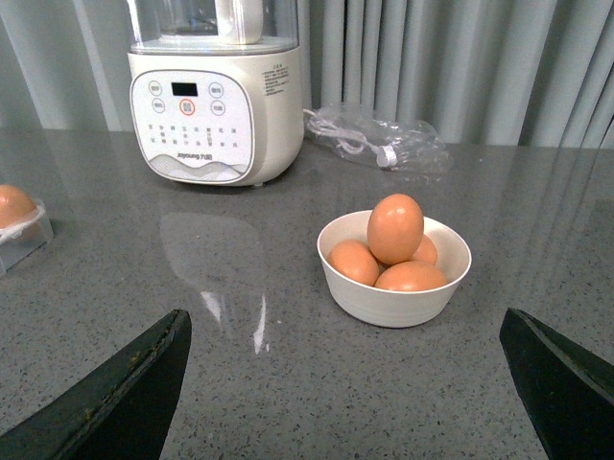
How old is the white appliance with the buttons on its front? I can't tell its age from the photo.
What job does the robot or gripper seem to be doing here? Possibly picking up or placing eggs
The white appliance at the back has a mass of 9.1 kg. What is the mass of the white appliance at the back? The white appliance has a mass of 9.1 kg.
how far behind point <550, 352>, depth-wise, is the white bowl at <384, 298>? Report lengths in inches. About 7.0 inches.
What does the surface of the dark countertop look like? It is dark grey with fine speckles and some shiny reflections.
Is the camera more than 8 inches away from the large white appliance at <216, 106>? Yes.
